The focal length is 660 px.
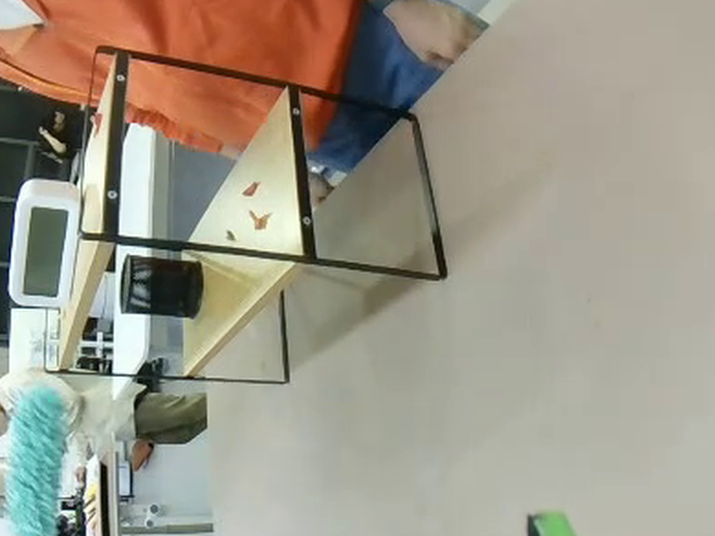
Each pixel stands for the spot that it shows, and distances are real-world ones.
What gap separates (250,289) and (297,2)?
0.39 meters

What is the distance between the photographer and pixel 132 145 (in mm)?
2455

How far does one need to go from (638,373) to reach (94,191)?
47.6 cm

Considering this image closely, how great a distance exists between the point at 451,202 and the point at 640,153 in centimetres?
24.0

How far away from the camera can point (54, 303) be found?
28.31 inches

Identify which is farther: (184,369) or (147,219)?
(147,219)

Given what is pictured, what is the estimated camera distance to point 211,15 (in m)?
0.78

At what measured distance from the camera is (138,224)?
2.19 m

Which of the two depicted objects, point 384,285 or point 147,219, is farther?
point 147,219

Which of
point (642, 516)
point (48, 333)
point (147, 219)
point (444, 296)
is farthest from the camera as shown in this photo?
point (48, 333)

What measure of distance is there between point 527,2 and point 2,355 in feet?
21.00

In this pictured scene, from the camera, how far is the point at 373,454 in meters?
0.75

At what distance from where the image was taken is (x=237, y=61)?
81.6cm

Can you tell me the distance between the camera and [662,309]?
43.7cm

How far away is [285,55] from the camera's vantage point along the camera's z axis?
830 millimetres

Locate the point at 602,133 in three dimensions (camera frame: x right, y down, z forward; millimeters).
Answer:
(199, -113, 505)

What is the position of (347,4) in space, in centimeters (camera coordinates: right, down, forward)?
(-1.1, -34.8, 82.2)

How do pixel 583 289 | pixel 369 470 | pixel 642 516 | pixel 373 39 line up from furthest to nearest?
1. pixel 373 39
2. pixel 369 470
3. pixel 583 289
4. pixel 642 516

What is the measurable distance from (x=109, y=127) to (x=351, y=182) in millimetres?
386

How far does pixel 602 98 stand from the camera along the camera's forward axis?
19.94 inches

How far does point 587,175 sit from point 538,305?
0.12 m

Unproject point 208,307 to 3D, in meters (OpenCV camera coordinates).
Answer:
(-0.192, 0.049, 0.830)

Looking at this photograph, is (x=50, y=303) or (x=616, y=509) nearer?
(x=616, y=509)
